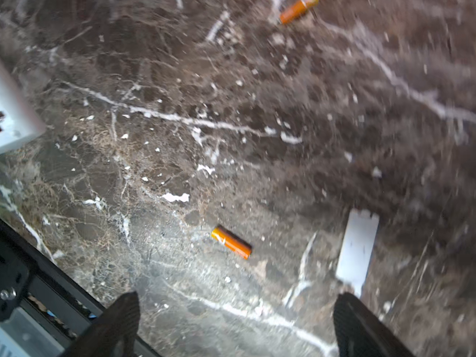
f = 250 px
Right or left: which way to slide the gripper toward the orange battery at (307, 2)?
Right

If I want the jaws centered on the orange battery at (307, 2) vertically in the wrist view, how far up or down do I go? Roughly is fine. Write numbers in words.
Up: eleven centimetres

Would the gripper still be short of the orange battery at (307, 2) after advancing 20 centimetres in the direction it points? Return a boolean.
True

